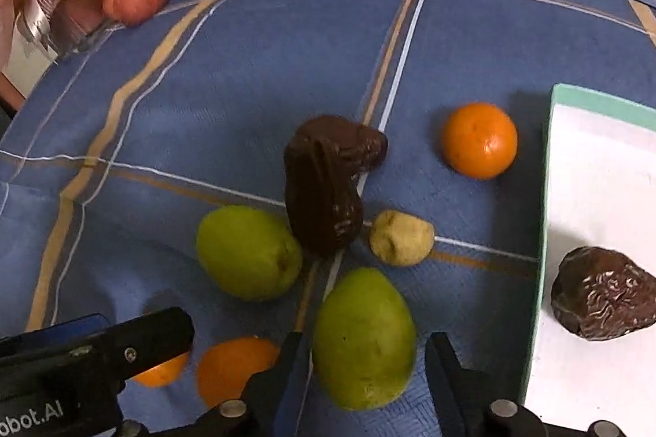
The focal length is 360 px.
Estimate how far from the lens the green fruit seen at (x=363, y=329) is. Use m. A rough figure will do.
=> Roughly 0.11 m from the viewpoint.
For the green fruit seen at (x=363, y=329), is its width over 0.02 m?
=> yes
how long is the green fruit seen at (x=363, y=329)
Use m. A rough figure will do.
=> Roughly 0.05 m.
